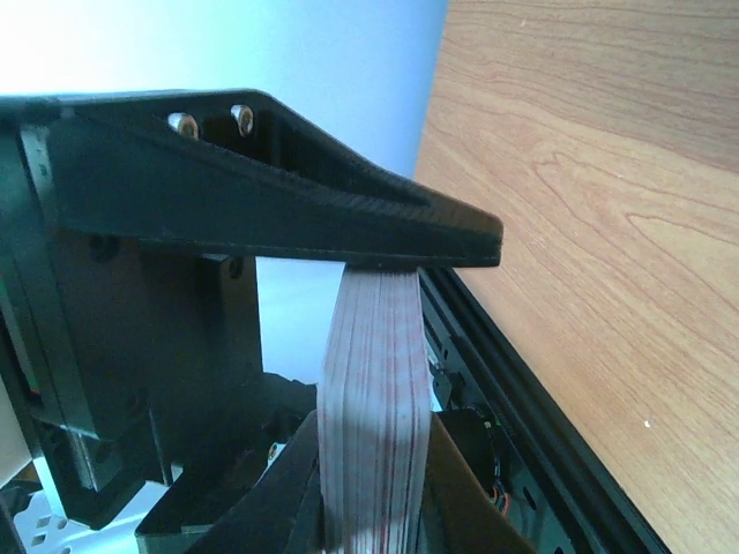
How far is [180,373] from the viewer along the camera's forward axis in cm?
12.1

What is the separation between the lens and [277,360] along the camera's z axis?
672 millimetres

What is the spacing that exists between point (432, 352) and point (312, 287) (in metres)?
0.218

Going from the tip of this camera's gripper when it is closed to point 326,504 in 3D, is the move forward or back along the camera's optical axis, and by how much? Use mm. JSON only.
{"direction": "back", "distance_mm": 33}

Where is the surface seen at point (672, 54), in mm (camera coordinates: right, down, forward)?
(136, -99, 201)

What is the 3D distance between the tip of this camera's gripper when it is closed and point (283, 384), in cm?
6.4

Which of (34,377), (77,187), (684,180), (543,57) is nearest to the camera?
(77,187)

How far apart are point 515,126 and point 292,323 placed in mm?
425

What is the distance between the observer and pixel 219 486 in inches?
4.71

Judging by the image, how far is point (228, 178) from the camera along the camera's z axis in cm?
7.5

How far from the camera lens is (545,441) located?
0.294m

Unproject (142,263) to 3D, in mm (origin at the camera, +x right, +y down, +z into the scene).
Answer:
(-51, -3, 101)

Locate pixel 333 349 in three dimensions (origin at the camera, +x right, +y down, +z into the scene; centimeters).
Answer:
(-0.5, 1.1, 6.6)

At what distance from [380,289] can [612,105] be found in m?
0.217

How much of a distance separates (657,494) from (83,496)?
0.774ft

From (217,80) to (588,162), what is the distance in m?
0.362

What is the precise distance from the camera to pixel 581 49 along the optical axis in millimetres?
253

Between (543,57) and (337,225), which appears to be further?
(543,57)

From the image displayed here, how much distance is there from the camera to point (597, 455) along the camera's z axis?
24.8 cm

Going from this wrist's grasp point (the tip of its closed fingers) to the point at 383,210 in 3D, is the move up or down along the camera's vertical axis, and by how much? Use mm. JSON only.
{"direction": "up", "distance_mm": 46}

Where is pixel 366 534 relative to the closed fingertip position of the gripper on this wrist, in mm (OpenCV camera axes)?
(-2, 3, -31)

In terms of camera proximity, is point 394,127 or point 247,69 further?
point 394,127

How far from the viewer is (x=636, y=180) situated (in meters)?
0.220

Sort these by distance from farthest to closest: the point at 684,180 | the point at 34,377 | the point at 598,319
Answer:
the point at 598,319, the point at 684,180, the point at 34,377

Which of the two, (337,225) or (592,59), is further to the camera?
(592,59)

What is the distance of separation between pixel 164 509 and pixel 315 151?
0.095 m

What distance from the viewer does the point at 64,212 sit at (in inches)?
2.95
